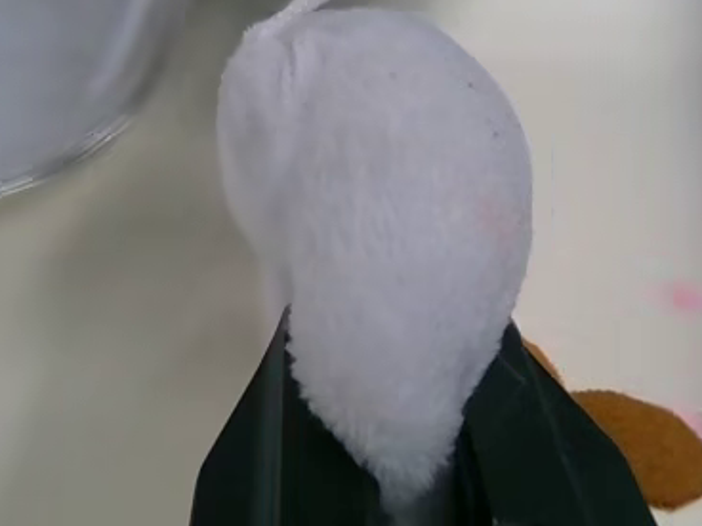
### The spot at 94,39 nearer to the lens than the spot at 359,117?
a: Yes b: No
b: No

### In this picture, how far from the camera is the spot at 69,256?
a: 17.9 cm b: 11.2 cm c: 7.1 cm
a: 17.9 cm

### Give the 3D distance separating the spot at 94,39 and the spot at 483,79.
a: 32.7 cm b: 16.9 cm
b: 16.9 cm

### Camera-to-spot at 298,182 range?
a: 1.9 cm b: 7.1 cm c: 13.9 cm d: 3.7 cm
b: 7.1 cm

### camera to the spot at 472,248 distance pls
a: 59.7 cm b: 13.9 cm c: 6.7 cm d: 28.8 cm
c: 6.7 cm

